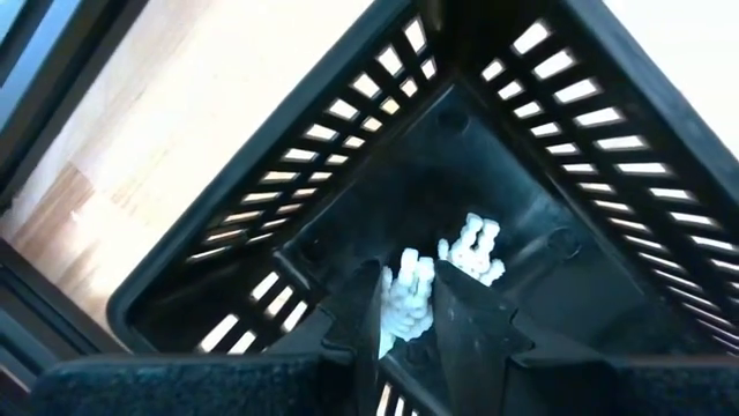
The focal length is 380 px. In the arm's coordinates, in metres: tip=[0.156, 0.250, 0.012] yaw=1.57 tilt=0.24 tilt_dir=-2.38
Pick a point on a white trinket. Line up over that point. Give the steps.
White trinket: at (407, 297)
Where the gripper would land: (407, 276)
Offset right in the picture ≈ 0.000 m
Offset up in the picture ≈ -0.006 m
Picture right, in the arm's axes = (cos(yaw), sin(yaw)) = (cos(1.57), sin(1.57)) = (0.001, 1.000)
Picture up, in the arm's axes = (-sin(yaw), cos(yaw)) = (-1.000, 0.001)
Move = offset right · picture right + offset up · picture up = 0.000 · (0.001, 1.000) + (-0.006) · (-1.000, 0.001) = (0.006, 0.000) m
Goal = tip + move = (0.156, 0.250) + (0.006, 0.000) = (0.162, 0.250) m
Distance to move = √(0.006² + 0.000²) = 0.006 m
Lined up before the move (within 0.02 m)? 0.006 < 0.02, so yes
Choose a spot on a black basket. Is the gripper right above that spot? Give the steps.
Black basket: at (345, 173)
Where the gripper would land: (407, 276)
Offset right in the picture ≈ -0.020 m
Offset up in the picture ≈ 0.029 m
Picture right, in the arm's axes = (cos(yaw), sin(yaw)) = (cos(1.57), sin(1.57)) = (0.001, 1.000)
Picture up, in the arm's axes = (-sin(yaw), cos(yaw)) = (-1.000, 0.001)
Move = offset right · picture right + offset up · picture up = -0.020 · (0.001, 1.000) + 0.029 · (-1.000, 0.001) = (-0.029, -0.020) m
Goal = tip + move = (0.156, 0.250) + (-0.029, -0.020) = (0.127, 0.230) m
Distance to move = √((-0.029)² + (-0.020)²) = 0.035 m
Lined up (within 0.02 m)? 0.035 ≥ 0.02, so no
